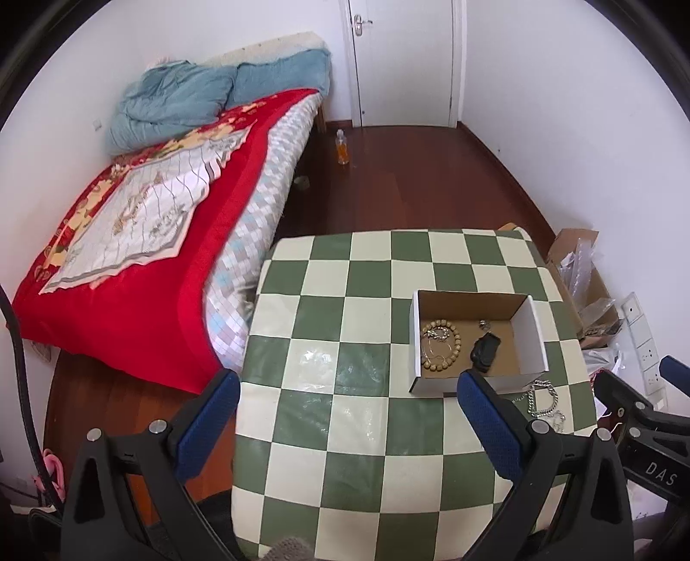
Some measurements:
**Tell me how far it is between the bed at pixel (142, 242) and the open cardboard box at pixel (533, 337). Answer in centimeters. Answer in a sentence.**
My estimate is 82.0 centimeters.

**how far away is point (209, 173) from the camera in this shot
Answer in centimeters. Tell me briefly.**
Close to 62.2 centimeters.

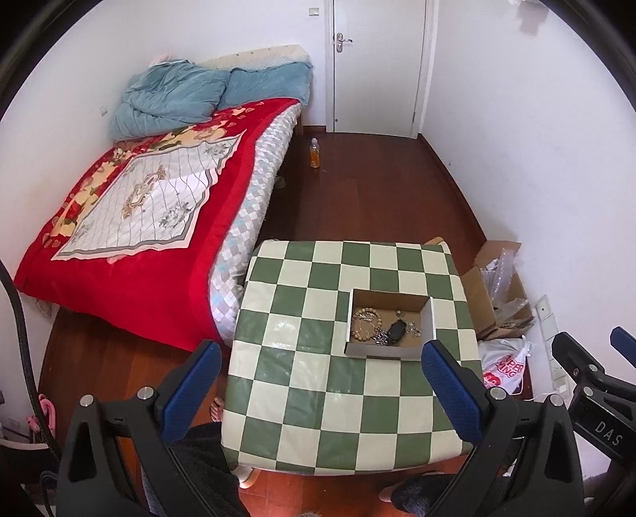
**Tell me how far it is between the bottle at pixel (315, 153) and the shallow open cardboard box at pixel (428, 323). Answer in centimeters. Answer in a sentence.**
My estimate is 151.7 centimeters.

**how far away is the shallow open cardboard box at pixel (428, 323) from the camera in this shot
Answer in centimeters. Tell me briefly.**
Close to 46.4 centimeters.

